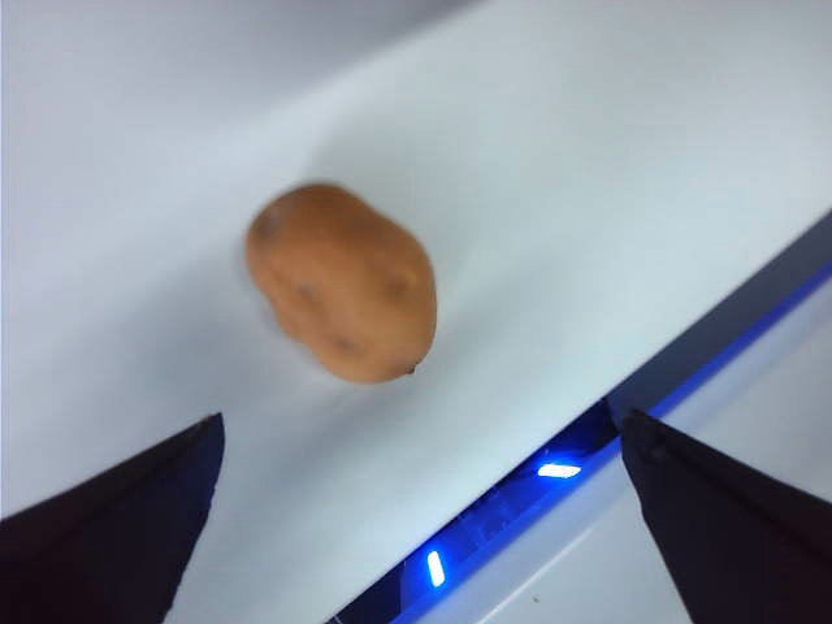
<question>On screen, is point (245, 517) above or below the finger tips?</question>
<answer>below</answer>
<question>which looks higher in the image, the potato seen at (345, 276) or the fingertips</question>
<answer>the potato seen at (345, 276)</answer>
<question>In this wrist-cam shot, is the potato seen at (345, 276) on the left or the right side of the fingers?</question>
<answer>left</answer>
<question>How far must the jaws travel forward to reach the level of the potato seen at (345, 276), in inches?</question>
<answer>~4 in</answer>
